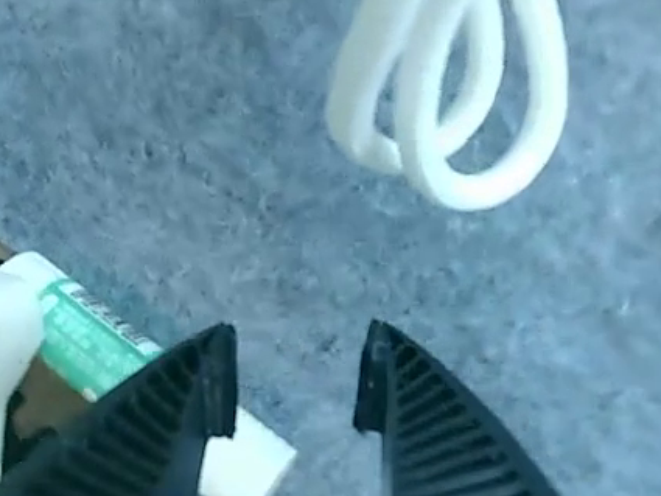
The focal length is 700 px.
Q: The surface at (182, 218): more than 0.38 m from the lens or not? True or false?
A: false
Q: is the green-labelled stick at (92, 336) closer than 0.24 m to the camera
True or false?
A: true
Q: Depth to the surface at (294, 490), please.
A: ~0.161 m
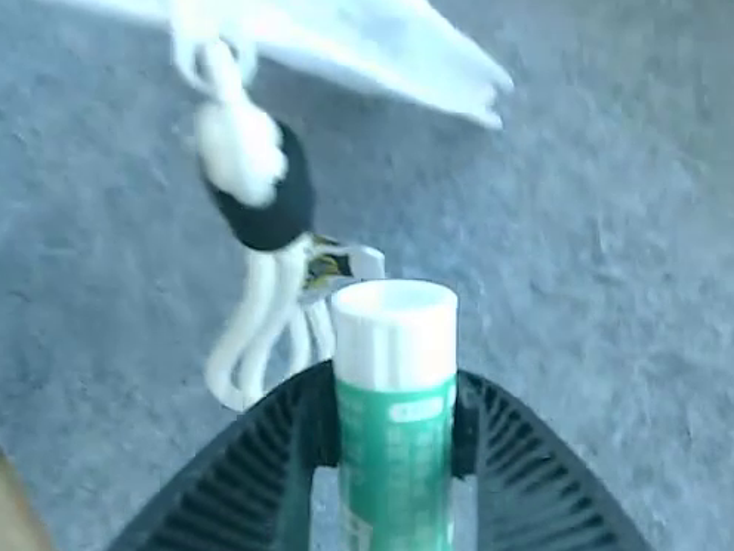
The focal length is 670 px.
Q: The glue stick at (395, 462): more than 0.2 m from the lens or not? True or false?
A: false
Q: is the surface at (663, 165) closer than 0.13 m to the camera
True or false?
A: false
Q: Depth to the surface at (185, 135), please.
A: ~0.272 m
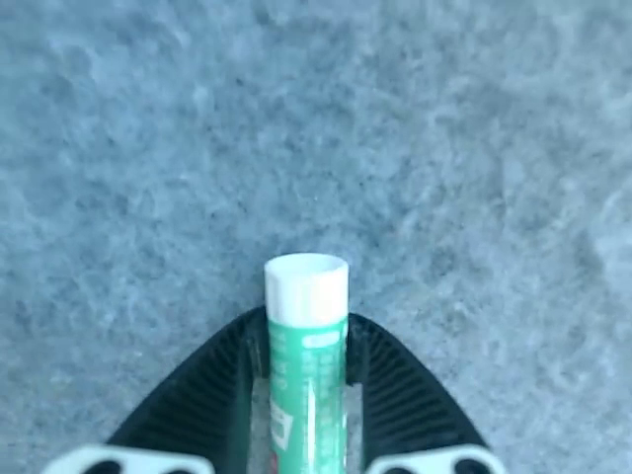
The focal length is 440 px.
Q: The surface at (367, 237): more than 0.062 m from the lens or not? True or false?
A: true
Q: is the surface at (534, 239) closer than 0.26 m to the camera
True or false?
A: true
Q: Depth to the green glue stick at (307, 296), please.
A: ~0.103 m
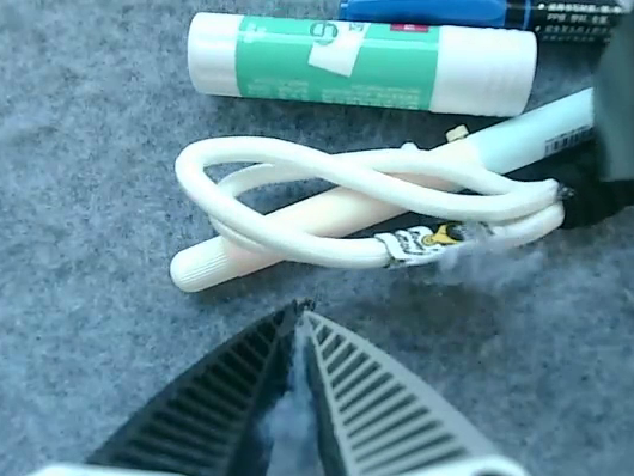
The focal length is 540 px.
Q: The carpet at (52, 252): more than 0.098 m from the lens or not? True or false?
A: true
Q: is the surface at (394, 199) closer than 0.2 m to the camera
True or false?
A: true
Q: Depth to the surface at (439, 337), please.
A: ~0.131 m
